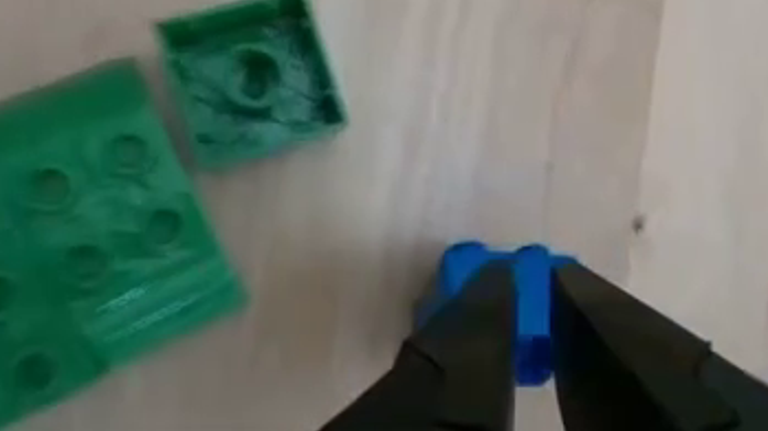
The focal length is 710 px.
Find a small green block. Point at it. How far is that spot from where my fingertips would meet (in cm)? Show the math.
Where the fingertips would meet: pixel (535, 291), depth ≈ 10.9 cm
Small green block: pixel (254, 82), depth ≈ 15.2 cm
Ahead = object depth − fingertip depth = 15.2 − 10.9 = 4.3 cm
Right of the fingertips ≈ -5.6 cm
Down from the fingertips ≈ -3.7 cm
Total distance = √(ahead² + right² + down²) = √(4.3² + (-5.6)² + (-3.7)²) = 8.0 cm
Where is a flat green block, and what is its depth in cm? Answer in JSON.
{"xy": [12, 256], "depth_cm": 13.5}
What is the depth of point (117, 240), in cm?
14.1
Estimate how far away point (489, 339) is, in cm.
7.7
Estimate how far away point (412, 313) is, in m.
0.18
